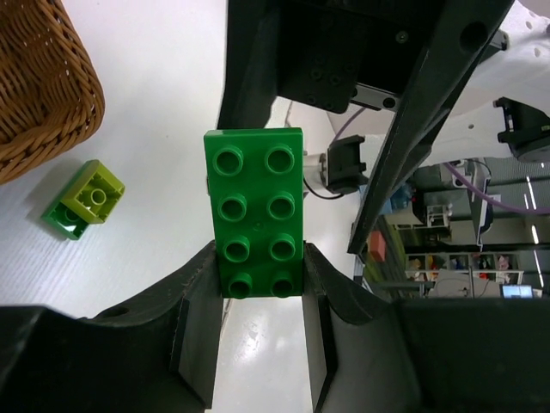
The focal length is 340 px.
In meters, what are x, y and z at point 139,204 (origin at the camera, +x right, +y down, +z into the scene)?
(-0.142, -0.003, 0.345)

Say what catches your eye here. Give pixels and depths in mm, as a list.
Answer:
- dark green lego (259, 211): 113 mm

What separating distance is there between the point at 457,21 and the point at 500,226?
256.92 inches

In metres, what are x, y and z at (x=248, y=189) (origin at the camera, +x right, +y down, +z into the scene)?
(-0.010, -0.006, 0.110)

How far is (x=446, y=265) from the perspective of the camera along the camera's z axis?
19.335 feet

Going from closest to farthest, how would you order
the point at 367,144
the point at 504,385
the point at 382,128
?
the point at 504,385 → the point at 367,144 → the point at 382,128

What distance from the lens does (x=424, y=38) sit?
0.454 feet

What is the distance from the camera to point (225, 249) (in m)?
0.117

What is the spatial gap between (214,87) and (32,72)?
24.9 cm

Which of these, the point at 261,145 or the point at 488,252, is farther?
the point at 488,252

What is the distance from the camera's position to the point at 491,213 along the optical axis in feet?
2.669

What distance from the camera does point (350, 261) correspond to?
3.120 feet

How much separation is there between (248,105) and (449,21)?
0.250 feet

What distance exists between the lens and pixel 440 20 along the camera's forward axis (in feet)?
0.361

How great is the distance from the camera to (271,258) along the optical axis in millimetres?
120

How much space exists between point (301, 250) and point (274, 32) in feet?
0.306

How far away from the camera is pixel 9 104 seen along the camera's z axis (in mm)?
242
